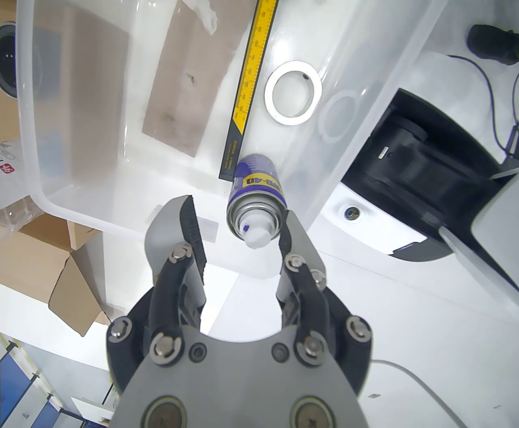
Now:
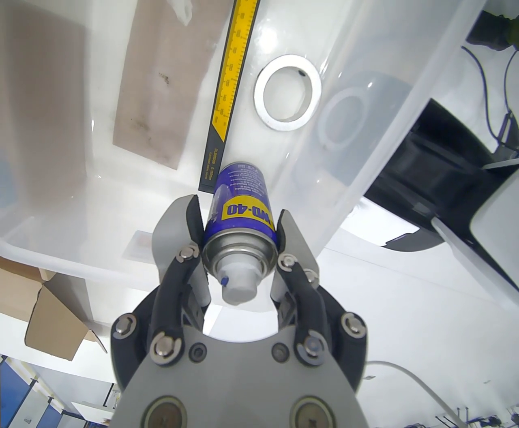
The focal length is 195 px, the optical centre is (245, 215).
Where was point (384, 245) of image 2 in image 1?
[391, 253]
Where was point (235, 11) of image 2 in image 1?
[254, 26]
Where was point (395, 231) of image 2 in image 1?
[403, 240]
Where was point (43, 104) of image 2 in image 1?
[92, 92]
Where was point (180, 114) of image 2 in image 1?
[202, 109]
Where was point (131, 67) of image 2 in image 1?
[163, 68]
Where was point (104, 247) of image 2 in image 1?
[131, 214]
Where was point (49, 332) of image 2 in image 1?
[68, 300]
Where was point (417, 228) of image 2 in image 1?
[424, 238]
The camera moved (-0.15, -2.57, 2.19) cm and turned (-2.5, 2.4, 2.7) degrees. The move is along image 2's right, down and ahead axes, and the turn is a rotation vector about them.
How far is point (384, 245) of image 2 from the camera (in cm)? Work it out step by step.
Match in image 1: (391, 253)
Lens distortion: small
Corrected for the turn = (391, 253) rotated by (2.5, -2.4, -2.7) degrees = (379, 237)
Disparity in y = 237 − 245 = -8 px, too small to triangulate
Estimated depth ≈ 72.8 cm
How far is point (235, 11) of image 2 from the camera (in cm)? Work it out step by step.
Match in image 1: (254, 26)
Lens distortion: too large to triangulate
Estimated depth ≈ 11.7 cm
